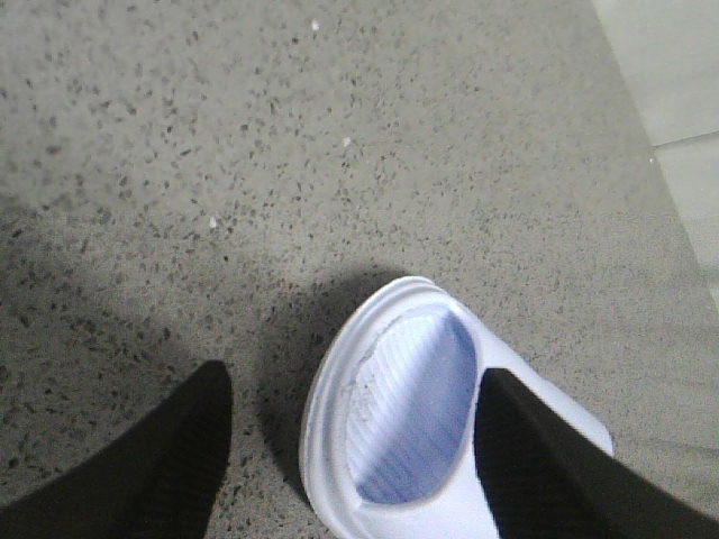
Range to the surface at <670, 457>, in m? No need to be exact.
approx. 0.44 m

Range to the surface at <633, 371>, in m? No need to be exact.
approx. 0.40 m

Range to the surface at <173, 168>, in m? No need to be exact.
approx. 0.16 m

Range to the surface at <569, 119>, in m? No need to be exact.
approx. 0.35 m

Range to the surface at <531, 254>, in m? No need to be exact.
approx. 0.31 m

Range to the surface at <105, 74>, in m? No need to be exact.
approx. 0.15 m

